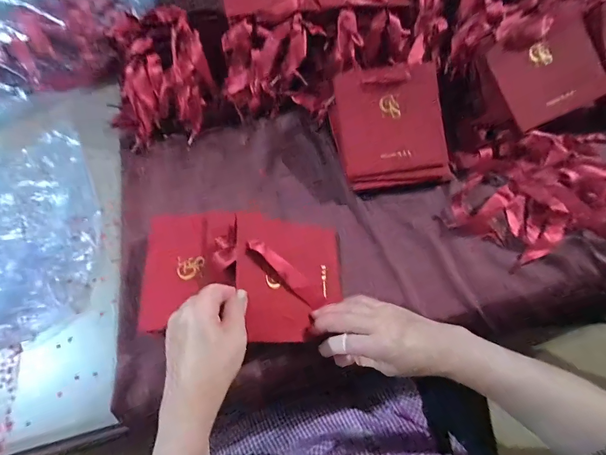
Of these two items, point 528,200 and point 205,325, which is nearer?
point 205,325

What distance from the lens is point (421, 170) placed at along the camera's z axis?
0.466m

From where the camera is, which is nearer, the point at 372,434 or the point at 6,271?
the point at 6,271

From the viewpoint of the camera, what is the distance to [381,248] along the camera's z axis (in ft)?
1.392

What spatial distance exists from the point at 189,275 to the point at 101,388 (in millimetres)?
164

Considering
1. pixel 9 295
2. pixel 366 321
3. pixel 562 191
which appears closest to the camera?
pixel 366 321

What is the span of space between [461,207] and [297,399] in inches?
15.20

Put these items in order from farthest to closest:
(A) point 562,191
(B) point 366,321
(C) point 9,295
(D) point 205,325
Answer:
(A) point 562,191
(C) point 9,295
(B) point 366,321
(D) point 205,325

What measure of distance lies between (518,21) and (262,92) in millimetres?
388

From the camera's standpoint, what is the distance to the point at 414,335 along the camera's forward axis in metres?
0.343

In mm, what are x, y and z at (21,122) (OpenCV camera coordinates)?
(-461, -173, 541)

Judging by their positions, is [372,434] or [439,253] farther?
[372,434]

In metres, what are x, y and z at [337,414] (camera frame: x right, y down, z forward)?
(0.053, 0.291, 0.511)

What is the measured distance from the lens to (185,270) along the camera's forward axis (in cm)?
39.2

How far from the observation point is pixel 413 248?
0.430 meters

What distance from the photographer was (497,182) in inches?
18.69

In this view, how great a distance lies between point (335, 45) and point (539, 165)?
34.7 cm

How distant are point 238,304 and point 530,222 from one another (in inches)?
15.51

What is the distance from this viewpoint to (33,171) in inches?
19.78

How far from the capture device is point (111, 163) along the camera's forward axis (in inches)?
19.78

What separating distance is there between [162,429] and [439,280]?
340 millimetres

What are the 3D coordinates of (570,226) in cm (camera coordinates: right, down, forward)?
(36.0, -0.1, 44.4)

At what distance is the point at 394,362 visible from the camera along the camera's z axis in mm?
333
